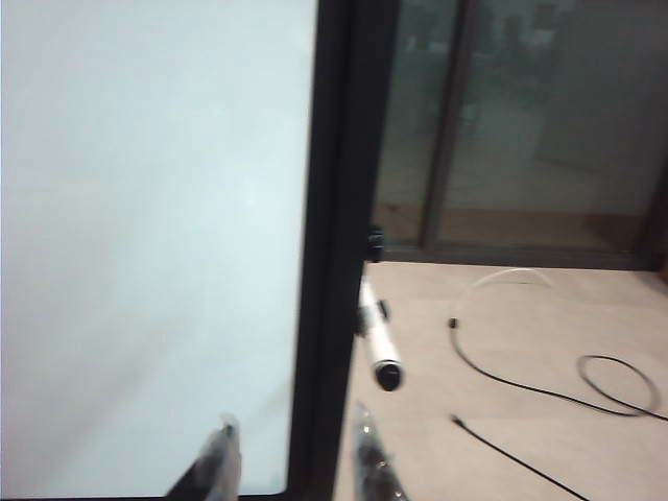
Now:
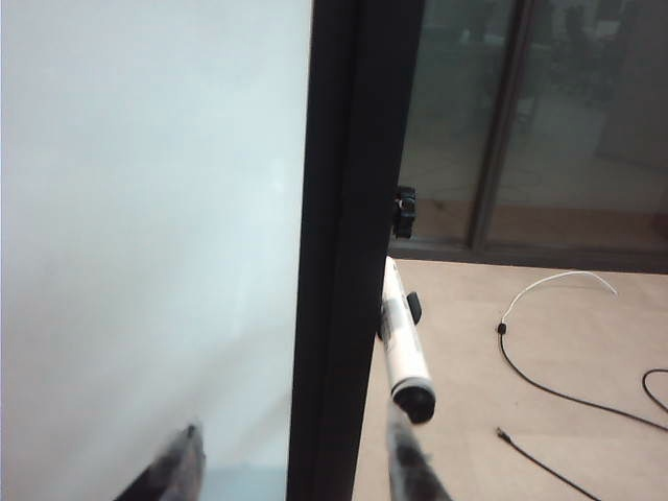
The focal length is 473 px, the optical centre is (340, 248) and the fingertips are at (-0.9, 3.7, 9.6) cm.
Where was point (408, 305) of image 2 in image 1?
[381, 309]
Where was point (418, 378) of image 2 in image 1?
[391, 361]
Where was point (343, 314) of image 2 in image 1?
[332, 319]
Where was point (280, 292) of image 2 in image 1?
[283, 303]
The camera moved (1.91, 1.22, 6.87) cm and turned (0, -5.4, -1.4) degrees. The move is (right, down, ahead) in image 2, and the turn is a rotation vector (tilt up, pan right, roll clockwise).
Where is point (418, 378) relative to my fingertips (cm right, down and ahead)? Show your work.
Match in image 1: (391, 361)
Lens distortion: small
Without the rotation = (391, 361) rotated by (0, 5.4, 1.4) degrees = (434, 364)
Disparity in x = 434 - 418 = 16 px
Pixels from centre = 434 - 340 = 94 px
Depth = (focal length * move right - pixels from centre * move ahead) / disparity = (473 * 1.91 - 94 * 6.87) / 16 = (903.43 - 645.78) / 16 = 257.65 / 16 = 16.1 cm
Right of the camera = (x - centre x) * depth / focal length = (418 - 340) * 16.1 / 473 = 2.7 cm
Down from the camera = (y - centre y) * depth / focal length = (378 - 248) * 16.1 / 473 = 4.4 cm
From the fingertips = (right, down, depth) - fingertips = (2.7, 4.4, 16.1) - (-0.9, 3.7, 9.6) = (3.6, 0.7, 6.5) cm
Between the fingers? no
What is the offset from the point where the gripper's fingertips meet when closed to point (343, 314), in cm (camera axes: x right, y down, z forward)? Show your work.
Match in image 1: (332, 319)
Lens distortion: small
Without the rotation = (332, 319) rotated by (0, 5.4, 1.4) degrees = (375, 320)
Disparity in x = 375 - 343 = 32 px
Pixels from centre = 375 - 340 = 35 px
Depth = (focal length * move right - pixels from centre * move ahead) / disparity = (473 * 1.91 - 35 * 6.87) / 32 = (903.43 - 240.45) / 32 = 662.98 / 32 = 20.7 cm
Right of the camera = (x - centre x) * depth / focal length = (343 - 340) * 20.7 / 473 = 0.1 cm
Down from the camera = (y - centre y) * depth / focal length = (314 - 248) * 20.7 / 473 = 2.9 cm
From the fingertips = (right, down, depth) - fingertips = (0.1, 2.9, 20.7) - (-0.9, 3.7, 9.6) = (1.0, -0.8, 11.1) cm
Between the fingers? no
